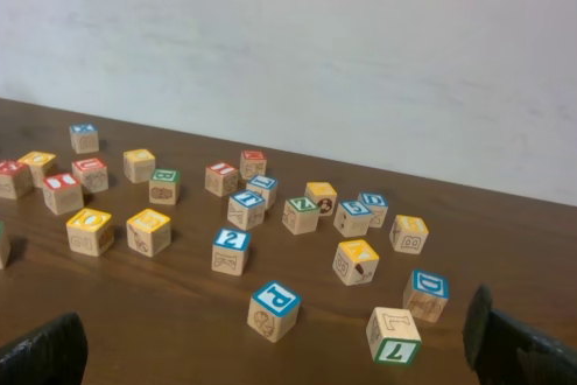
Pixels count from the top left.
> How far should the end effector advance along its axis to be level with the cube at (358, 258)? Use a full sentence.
The forward offset of the cube at (358, 258) from the gripper's fingertips along the gripper's axis is 23.7 cm.
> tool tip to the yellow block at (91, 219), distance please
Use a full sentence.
From the fingertips, the distance to the yellow block at (91, 219) comes to 30.5 cm.
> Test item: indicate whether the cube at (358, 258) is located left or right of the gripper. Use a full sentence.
For alignment with the cube at (358, 258), the direction of travel is right.
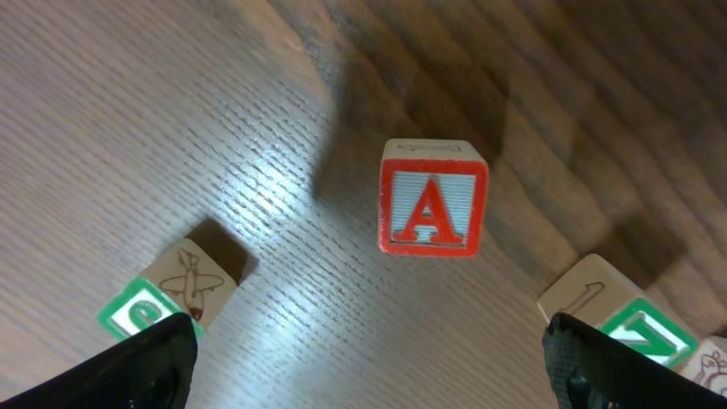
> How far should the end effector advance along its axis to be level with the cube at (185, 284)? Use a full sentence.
The forward offset of the cube at (185, 284) from the gripper's fingertips along the gripper's axis is 3.8 cm.
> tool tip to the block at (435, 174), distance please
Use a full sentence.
From the fingertips, the distance to the block at (435, 174) comes to 4.7 cm.
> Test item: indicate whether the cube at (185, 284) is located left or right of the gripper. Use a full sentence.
For alignment with the cube at (185, 284), the direction of travel is left.
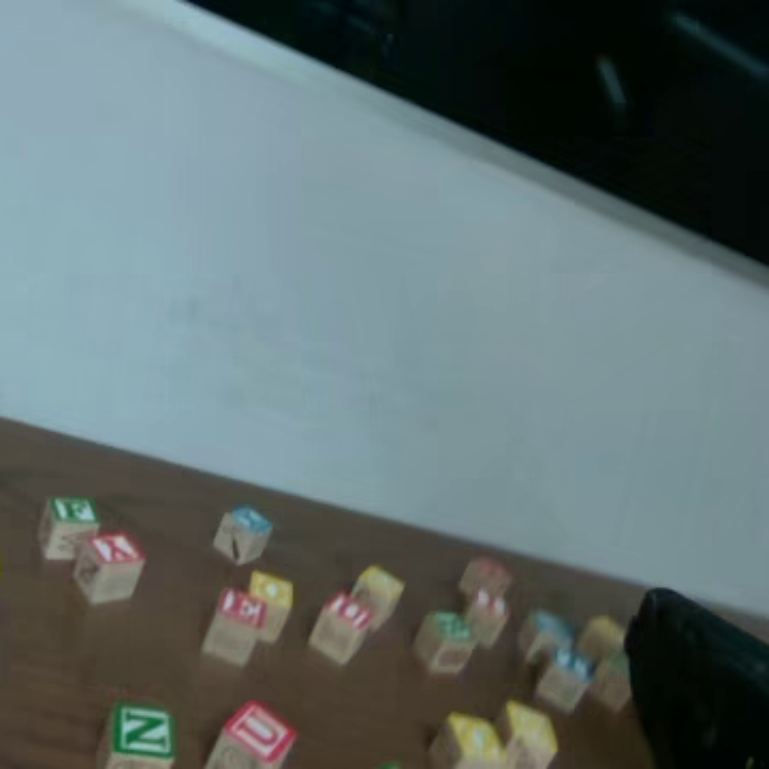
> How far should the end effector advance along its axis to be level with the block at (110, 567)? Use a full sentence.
The forward offset of the block at (110, 567) from the gripper's fingertips along the gripper's axis is 26.3 cm.
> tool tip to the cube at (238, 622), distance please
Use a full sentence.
From the fingertips, the distance to the cube at (238, 622) comes to 34.8 cm.
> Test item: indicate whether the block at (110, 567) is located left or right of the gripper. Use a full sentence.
For alignment with the block at (110, 567), the direction of travel is left.
